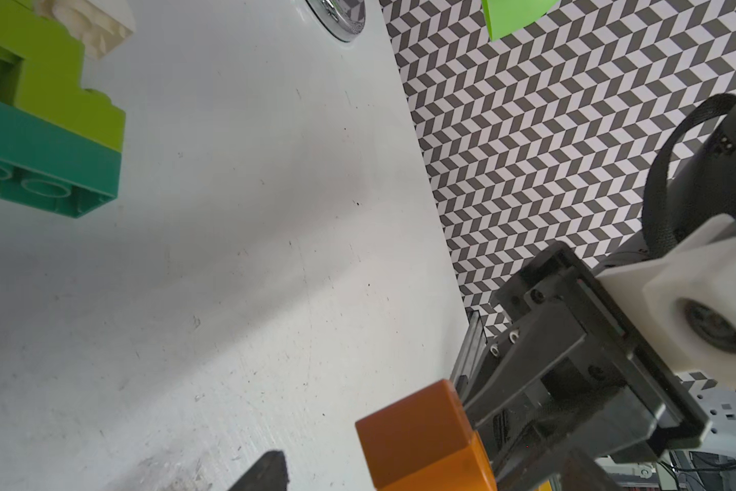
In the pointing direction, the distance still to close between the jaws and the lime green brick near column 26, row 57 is 76mm.
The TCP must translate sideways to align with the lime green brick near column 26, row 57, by 134mm left.
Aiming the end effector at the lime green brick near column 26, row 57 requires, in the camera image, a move up.
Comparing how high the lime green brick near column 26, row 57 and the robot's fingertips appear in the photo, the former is higher.
